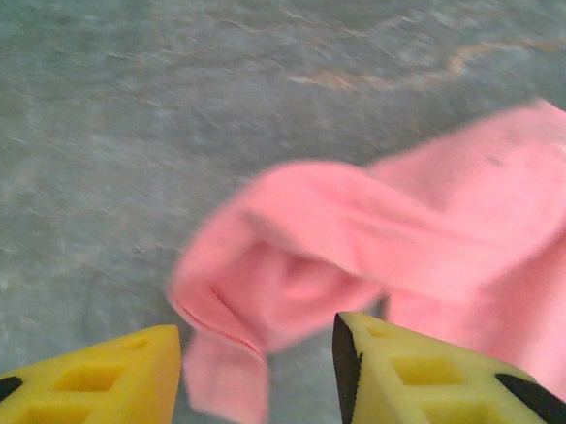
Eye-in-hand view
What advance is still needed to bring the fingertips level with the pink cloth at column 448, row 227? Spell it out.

seven centimetres

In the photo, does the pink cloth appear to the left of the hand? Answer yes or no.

no

